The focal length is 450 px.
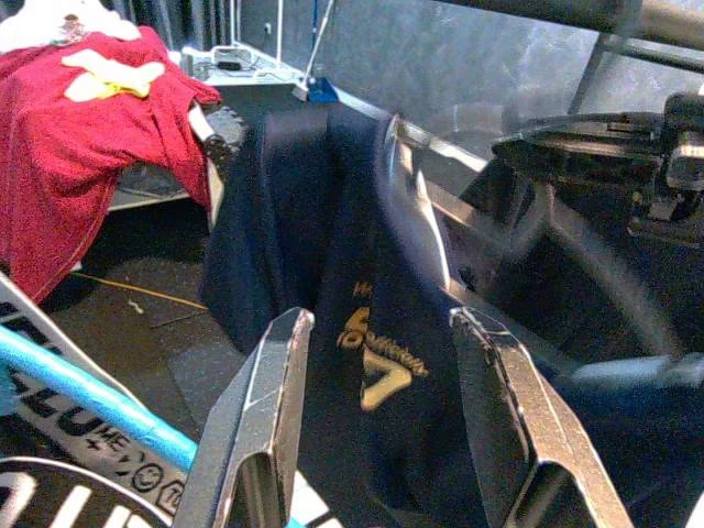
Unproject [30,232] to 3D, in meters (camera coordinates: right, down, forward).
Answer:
(-0.763, -0.073, 1.034)

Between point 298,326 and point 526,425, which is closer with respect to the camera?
point 526,425

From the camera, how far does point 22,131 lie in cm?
100.5

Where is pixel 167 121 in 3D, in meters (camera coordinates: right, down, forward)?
(-0.480, -0.360, 1.126)

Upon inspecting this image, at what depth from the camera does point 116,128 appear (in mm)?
1086

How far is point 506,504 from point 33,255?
4.127ft

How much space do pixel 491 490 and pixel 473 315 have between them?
0.037 metres

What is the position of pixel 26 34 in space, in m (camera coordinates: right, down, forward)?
(-0.983, -0.682, 1.323)

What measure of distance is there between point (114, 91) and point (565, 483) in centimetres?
137.9

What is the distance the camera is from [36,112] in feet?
3.391

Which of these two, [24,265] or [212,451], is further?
[24,265]

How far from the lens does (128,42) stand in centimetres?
139.3

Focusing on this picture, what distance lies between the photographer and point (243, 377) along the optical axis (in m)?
0.082

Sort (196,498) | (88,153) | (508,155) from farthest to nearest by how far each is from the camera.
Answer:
1. (88,153)
2. (508,155)
3. (196,498)

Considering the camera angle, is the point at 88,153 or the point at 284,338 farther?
the point at 88,153

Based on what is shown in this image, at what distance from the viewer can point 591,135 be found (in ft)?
0.620

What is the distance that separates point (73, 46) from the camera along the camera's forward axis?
4.197 ft

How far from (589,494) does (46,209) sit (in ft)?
4.011

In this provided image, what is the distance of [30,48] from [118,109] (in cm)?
45.7

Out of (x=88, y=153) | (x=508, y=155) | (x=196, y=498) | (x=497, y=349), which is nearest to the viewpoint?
(x=196, y=498)

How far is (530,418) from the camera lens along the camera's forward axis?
72mm

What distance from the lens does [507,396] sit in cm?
7.7

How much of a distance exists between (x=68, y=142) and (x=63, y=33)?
0.519m
